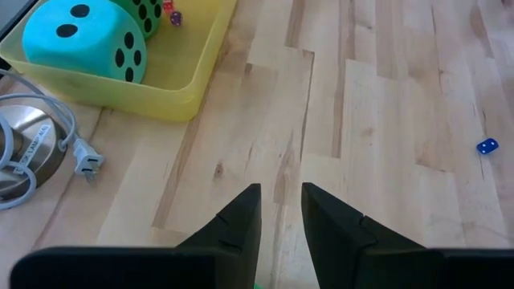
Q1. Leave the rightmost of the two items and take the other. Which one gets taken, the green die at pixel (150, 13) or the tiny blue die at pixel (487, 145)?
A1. the green die

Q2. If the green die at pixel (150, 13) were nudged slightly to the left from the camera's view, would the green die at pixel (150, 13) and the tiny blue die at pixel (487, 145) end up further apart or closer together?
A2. further apart

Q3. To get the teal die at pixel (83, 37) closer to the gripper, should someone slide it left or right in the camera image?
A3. right

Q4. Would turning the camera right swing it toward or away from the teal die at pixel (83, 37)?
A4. away from

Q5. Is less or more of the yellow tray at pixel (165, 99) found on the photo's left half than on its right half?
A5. more

